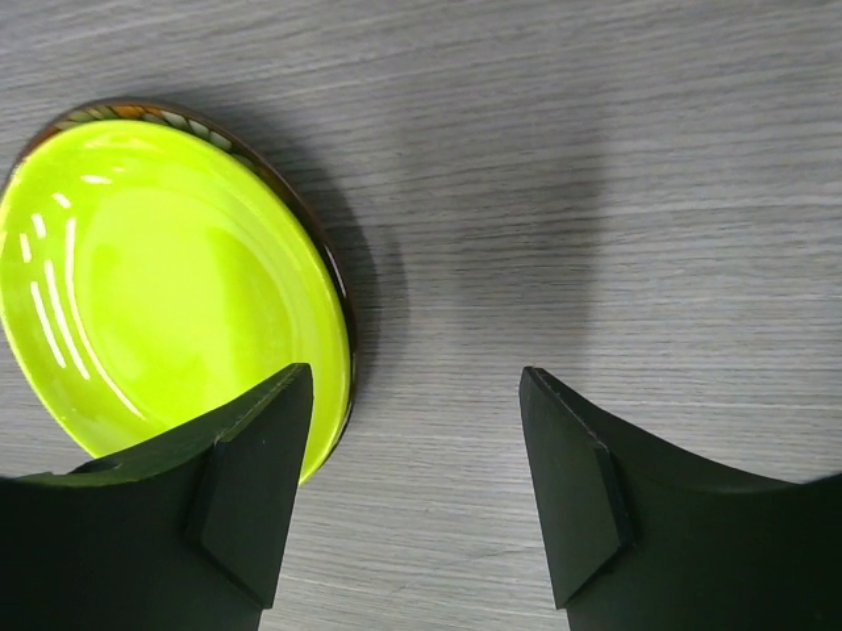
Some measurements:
Input: Quick one: lateral offset from the jaws to the lime green round plastic plate at (162, 283) (millimeters)? Roughly is fine.
Output: 99 millimetres left
Input: How far past the fingertips, in the pointing direction, is the lime green round plastic plate at (162, 283) (millimeters)? Roughly is fine.
Output: 54 millimetres
